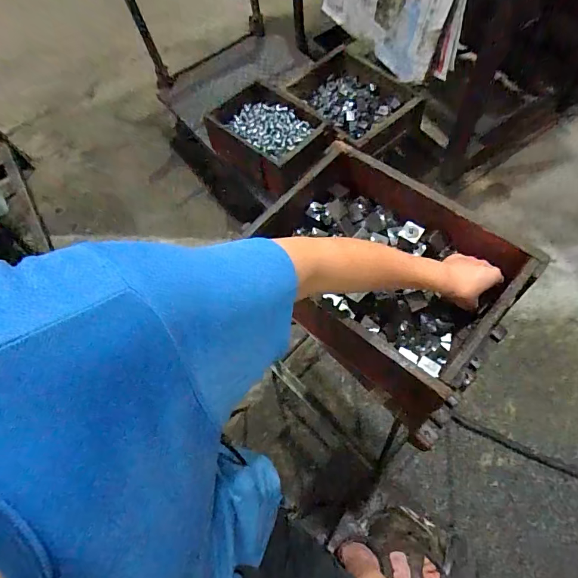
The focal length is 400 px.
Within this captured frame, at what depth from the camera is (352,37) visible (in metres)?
1.507

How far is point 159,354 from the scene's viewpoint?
8.83 inches

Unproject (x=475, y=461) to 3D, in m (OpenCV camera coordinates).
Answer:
(0.556, 0.514, 1.135)

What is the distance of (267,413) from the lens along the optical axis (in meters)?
1.282

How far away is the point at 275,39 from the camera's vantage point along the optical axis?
1.675 meters

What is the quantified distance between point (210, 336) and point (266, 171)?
113.6 centimetres

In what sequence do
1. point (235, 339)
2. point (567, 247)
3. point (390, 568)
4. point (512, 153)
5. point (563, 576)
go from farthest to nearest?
point (512, 153)
point (567, 247)
point (563, 576)
point (390, 568)
point (235, 339)

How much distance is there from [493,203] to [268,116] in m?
0.925

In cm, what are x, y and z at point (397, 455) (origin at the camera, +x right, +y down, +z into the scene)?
(32.2, 49.4, 114.3)

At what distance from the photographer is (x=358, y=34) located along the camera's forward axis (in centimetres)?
147.9

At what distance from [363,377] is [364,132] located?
3.236 ft

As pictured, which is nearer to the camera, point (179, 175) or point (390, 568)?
point (390, 568)

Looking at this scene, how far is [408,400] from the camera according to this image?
57.3cm

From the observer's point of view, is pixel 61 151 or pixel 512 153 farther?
pixel 61 151

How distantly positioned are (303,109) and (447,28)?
1.572 feet

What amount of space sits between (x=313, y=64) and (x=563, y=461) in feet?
5.432

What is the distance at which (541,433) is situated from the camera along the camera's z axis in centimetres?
116.3

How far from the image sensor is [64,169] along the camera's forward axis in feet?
6.233

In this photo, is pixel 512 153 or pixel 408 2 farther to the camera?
pixel 512 153

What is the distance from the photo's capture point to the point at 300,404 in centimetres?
127.4

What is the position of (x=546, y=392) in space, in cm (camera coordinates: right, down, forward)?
(82.2, 33.1, 121.8)

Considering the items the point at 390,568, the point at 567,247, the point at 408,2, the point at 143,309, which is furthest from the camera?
the point at 567,247

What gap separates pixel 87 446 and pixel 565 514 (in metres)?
1.372
